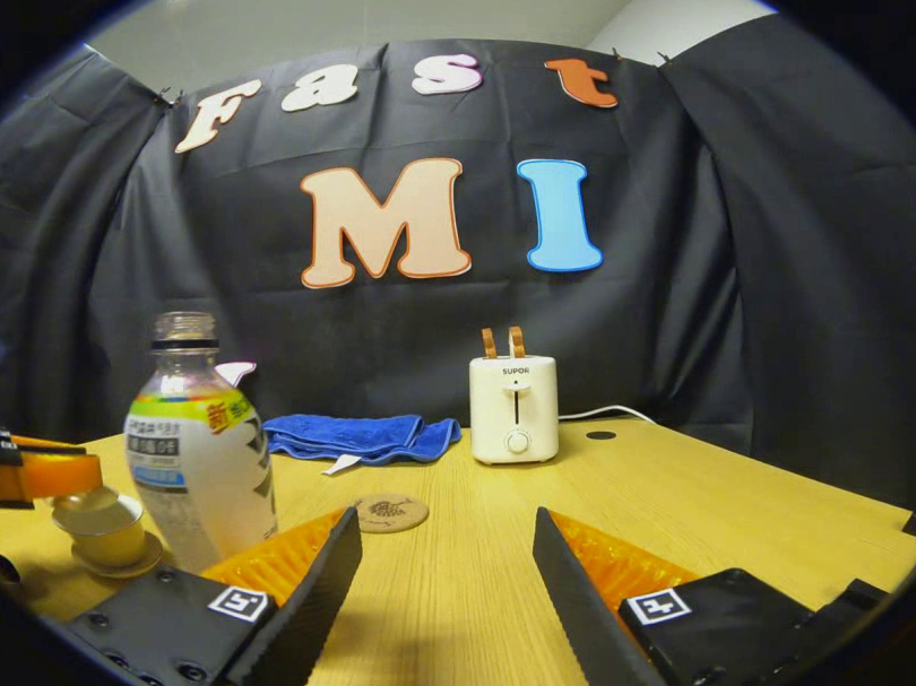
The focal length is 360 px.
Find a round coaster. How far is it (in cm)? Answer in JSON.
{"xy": [390, 512], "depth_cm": 35.1}
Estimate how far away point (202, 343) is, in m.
0.122
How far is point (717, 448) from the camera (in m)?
0.450
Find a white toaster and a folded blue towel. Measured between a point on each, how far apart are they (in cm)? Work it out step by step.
White toaster: pixel (513, 407), depth ~ 49.5 cm
Folded blue towel: pixel (359, 436), depth ~ 59.4 cm
Offset across the image ~ 25.7 cm
Depth offset = 59.4 - 49.5 = 9.9 cm
Total distance = sqrt(offset across the image**2 + depth offset**2) = sqrt(25.7**2 + 9.9**2) = 27.5 cm
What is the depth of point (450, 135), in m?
0.711
